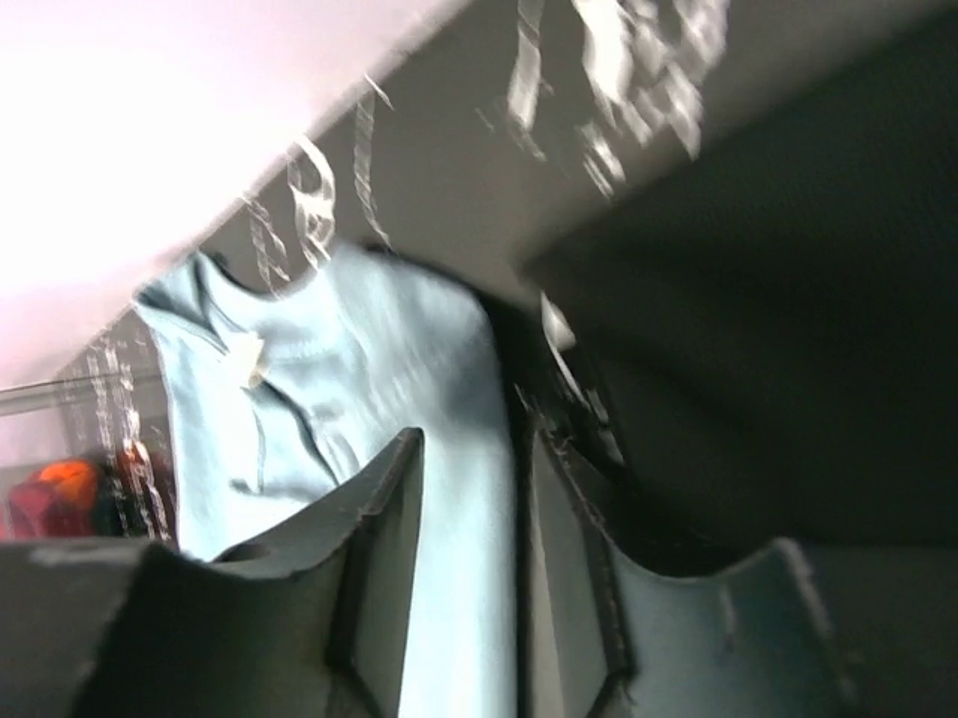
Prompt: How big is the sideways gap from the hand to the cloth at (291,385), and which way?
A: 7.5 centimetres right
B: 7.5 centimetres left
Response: B: 7.5 centimetres left

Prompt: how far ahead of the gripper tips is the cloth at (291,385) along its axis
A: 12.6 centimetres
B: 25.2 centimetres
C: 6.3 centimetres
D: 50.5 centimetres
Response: C: 6.3 centimetres

